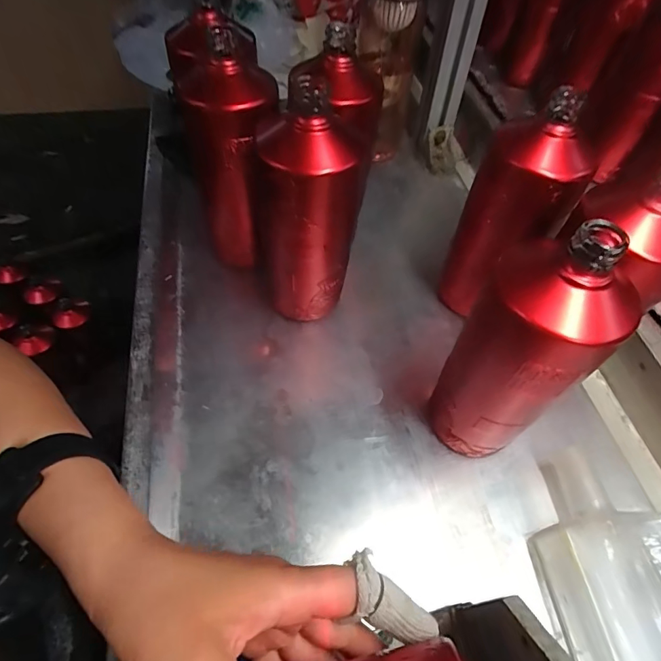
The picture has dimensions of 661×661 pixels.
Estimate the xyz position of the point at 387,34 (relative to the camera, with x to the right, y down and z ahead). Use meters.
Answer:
(0.075, -0.386, 0.567)

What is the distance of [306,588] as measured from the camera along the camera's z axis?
8.06 inches

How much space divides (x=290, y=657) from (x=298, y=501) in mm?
122

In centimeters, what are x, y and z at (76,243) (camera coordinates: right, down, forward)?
(-87.1, -29.7, 148.7)

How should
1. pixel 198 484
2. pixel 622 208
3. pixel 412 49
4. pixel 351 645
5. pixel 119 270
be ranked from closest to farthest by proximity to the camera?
pixel 351 645 < pixel 622 208 < pixel 198 484 < pixel 412 49 < pixel 119 270

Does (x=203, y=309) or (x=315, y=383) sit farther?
(x=203, y=309)

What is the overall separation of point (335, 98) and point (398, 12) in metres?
0.31

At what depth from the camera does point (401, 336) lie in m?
0.44

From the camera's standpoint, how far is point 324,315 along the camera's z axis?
0.45 m

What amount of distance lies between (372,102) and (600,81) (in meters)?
0.44

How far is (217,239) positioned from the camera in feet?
1.61

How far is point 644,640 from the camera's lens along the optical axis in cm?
26.7

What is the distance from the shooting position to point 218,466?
35.4 cm

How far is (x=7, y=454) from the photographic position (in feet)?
0.82

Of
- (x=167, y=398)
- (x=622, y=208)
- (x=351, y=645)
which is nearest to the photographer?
(x=351, y=645)

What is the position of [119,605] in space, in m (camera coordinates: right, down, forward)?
(-0.091, 0.118, 0.187)

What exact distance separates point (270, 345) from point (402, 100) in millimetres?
468

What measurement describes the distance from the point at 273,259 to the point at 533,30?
693mm

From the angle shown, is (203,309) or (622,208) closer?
(622,208)

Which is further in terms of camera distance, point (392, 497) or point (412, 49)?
point (412, 49)

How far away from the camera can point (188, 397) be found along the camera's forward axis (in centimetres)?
38.9

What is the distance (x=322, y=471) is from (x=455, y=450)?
0.12m

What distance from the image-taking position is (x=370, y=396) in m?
0.40
